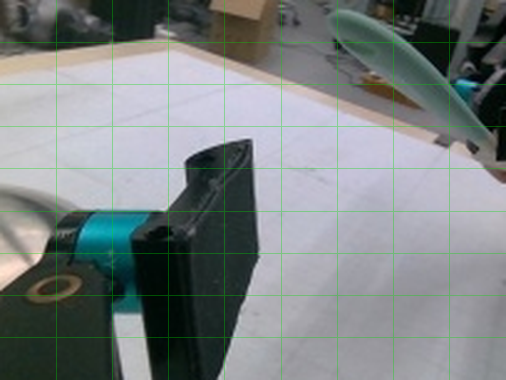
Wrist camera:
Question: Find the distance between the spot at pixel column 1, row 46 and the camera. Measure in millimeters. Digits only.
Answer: 2432

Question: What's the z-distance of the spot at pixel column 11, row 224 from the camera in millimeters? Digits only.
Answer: 330

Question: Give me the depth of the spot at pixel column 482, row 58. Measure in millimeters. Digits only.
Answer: 240

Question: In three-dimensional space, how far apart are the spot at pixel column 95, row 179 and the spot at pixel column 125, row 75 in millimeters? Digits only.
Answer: 238

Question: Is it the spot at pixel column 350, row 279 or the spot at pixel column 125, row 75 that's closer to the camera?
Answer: spot at pixel column 350, row 279

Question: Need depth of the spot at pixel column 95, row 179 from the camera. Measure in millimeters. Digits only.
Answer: 403

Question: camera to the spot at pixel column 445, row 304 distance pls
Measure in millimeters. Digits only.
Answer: 334

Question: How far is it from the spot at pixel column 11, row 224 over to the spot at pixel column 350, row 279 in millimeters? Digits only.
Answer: 199

